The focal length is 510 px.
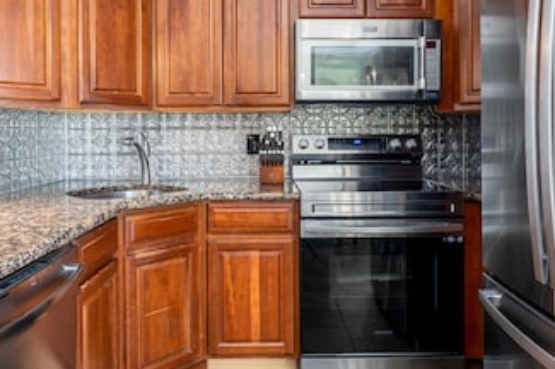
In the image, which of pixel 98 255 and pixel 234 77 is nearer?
pixel 98 255

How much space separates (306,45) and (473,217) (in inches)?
46.5

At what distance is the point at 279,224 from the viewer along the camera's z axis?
248 centimetres

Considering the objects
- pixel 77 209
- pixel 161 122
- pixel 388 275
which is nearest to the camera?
pixel 77 209

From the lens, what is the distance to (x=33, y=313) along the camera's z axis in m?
1.29

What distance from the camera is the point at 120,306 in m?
2.20

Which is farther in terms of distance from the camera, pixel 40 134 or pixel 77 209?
pixel 40 134

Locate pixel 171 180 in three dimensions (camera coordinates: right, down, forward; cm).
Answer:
(-62, -4, 299)

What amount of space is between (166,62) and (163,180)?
0.71m

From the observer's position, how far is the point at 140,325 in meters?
2.28

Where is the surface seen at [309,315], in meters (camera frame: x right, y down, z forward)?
(0.15, 0.60, 2.46)

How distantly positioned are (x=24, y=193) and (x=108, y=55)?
2.51 ft

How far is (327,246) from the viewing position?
95.4 inches

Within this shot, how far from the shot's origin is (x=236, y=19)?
2651mm

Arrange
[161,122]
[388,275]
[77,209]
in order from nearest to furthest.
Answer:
[77,209], [388,275], [161,122]

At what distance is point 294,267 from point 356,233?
342 mm

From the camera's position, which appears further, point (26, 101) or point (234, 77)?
point (234, 77)

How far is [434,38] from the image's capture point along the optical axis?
2.57 meters

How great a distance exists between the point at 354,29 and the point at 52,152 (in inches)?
70.2

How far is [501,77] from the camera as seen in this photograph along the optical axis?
1.54 metres

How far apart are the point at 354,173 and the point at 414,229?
0.63 m

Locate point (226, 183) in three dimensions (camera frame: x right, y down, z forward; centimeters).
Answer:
(-29, -1, 283)

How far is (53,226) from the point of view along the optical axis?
1.57 meters
